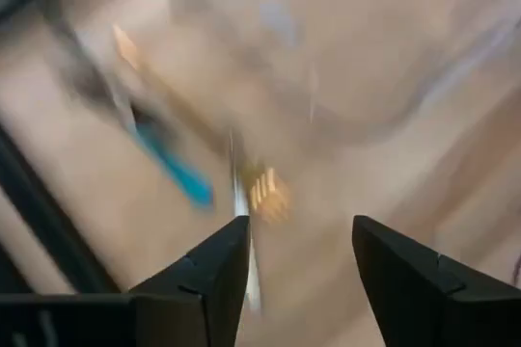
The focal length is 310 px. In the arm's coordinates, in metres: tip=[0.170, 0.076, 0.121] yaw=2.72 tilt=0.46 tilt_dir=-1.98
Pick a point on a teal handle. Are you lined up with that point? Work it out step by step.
Teal handle: at (194, 184)
Going straight down, the gripper lands at: (292, 220)
Error right in the picture ≈ -0.078 m
Error up in the picture ≈ 0.029 m
Picture right, in the arm's axes = (cos(yaw), sin(yaw)) = (cos(2.72), sin(2.72)) = (-0.912, 0.409)
Picture up, in the arm's axes = (-sin(yaw), cos(yaw)) = (-0.409, -0.912)
Move = error right × picture right + error up × picture up = -0.078 × (-0.912, 0.409) + 0.029 × (-0.409, -0.912) = (0.059, -0.058) m
New position = tip + move = (0.170, 0.076) + (0.059, -0.058) = (0.229, 0.018) m
Distance to move = √(0.059² + (-0.058)²) = 0.083 m
Lined up (within 0.02 m)? 0.083 ≥ 0.02, so no
